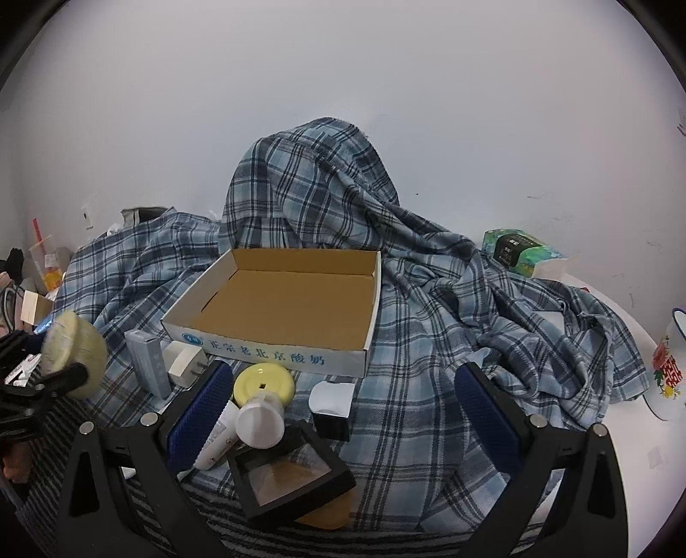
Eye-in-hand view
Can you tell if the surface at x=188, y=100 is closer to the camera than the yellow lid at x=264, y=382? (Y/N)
N
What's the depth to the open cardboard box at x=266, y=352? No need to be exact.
24 centimeters
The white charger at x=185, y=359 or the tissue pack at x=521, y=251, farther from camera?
the tissue pack
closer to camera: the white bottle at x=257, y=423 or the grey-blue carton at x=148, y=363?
the white bottle
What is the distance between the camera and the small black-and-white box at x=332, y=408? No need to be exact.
17 centimeters
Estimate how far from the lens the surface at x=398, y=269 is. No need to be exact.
36 centimeters
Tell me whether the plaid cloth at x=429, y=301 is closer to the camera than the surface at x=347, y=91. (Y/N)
Y
